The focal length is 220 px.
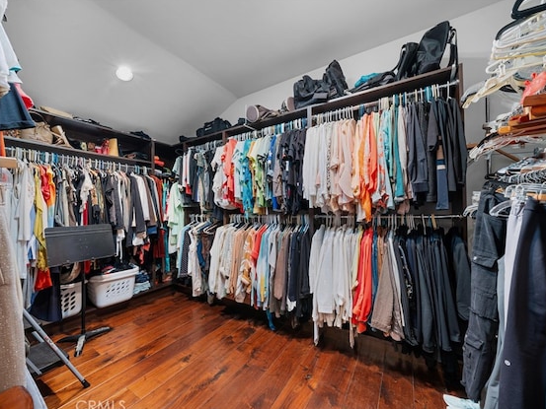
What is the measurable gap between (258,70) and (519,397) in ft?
9.38

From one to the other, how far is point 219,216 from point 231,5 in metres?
1.86

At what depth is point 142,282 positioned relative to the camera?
2687 millimetres

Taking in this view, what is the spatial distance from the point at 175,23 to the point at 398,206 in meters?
2.30

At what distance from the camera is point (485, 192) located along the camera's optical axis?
110cm

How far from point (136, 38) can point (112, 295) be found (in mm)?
2523

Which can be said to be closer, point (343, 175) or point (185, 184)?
point (343, 175)

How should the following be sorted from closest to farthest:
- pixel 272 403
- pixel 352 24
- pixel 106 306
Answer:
pixel 272 403 → pixel 352 24 → pixel 106 306

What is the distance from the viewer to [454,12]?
175 cm

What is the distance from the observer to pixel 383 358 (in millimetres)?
1682

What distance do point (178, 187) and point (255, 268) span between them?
1574 mm

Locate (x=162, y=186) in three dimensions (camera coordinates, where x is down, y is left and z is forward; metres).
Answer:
(-0.24, 1.49, 2.90)

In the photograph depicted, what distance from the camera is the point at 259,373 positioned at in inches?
59.8

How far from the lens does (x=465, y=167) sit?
137 cm

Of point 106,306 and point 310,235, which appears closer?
point 310,235

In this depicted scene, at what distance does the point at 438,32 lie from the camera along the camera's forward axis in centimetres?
153

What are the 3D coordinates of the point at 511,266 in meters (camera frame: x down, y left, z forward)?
(0.22, -0.82, 0.77)

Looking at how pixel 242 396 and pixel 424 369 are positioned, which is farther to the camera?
pixel 424 369

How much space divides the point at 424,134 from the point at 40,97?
3.36 meters

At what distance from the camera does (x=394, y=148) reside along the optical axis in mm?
1484

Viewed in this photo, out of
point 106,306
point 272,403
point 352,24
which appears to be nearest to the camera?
point 272,403

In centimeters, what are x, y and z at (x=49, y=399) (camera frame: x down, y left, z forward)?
(118, 135, 129)

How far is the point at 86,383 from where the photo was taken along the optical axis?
1.38 metres
